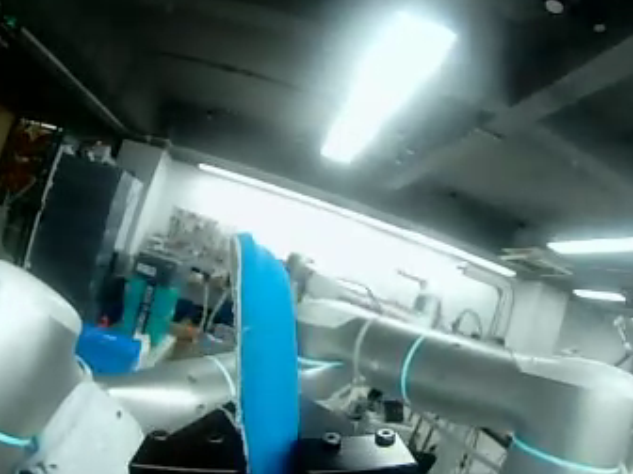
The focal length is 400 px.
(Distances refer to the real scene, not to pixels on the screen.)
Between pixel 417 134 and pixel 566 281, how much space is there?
3.70 m

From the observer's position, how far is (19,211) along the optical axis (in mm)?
3338

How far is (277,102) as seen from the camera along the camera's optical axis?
374.9 cm

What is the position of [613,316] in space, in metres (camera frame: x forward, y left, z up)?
(4.911, -4.748, -1.162)

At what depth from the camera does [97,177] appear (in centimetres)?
177.7

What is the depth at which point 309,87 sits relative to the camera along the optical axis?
131.04 inches

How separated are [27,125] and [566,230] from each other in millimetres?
6239

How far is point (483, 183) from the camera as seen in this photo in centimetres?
374.0

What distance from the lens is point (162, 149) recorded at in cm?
469.9

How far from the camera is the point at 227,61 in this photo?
3.31 metres

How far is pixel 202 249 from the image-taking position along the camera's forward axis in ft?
14.99

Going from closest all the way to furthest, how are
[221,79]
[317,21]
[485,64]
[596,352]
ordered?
[485,64]
[317,21]
[221,79]
[596,352]

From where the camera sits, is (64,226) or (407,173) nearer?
(64,226)

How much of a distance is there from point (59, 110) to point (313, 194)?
3.44 m

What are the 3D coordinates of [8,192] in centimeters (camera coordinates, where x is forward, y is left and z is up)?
(332.7, 329.3, 53.7)

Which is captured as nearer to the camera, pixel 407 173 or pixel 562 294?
pixel 407 173

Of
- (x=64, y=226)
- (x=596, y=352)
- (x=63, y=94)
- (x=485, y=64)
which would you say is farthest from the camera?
(x=596, y=352)

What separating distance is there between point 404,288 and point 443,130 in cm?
225.3

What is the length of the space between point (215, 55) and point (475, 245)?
386.7cm

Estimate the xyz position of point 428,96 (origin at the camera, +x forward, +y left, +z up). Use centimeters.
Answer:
(285.8, -87.8, 108.4)

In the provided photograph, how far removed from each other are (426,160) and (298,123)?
1389mm

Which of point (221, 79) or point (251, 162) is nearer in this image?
point (221, 79)

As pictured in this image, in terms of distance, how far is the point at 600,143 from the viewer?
2.43m
